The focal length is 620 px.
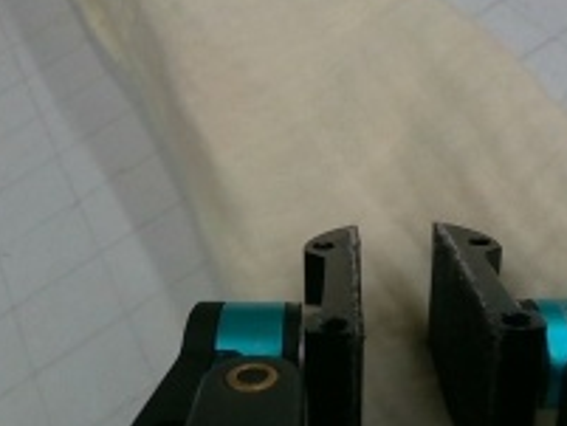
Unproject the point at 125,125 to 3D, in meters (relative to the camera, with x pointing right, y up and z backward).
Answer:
(-0.042, 0.023, -0.172)

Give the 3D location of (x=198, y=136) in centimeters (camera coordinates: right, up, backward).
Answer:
(-2.1, 1.9, -16.1)

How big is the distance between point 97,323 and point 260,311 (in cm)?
6.8

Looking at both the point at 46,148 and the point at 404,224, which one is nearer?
the point at 404,224

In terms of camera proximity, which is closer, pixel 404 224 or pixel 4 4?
pixel 404 224

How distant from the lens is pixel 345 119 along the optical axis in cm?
15.0

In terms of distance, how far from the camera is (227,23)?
184mm

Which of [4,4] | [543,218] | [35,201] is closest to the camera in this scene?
[543,218]

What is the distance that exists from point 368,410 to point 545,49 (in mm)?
95

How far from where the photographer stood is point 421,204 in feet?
0.427

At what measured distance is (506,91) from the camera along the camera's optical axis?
5.51 inches

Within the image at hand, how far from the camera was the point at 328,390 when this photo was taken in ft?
0.241

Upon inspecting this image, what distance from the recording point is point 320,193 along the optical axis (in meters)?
0.140

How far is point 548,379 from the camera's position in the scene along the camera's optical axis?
0.067 m

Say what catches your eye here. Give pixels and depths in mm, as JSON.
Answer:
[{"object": "cloth", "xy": [370, 88], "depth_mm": 153}]

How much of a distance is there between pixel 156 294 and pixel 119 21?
0.101m

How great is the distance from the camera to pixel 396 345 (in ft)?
0.375
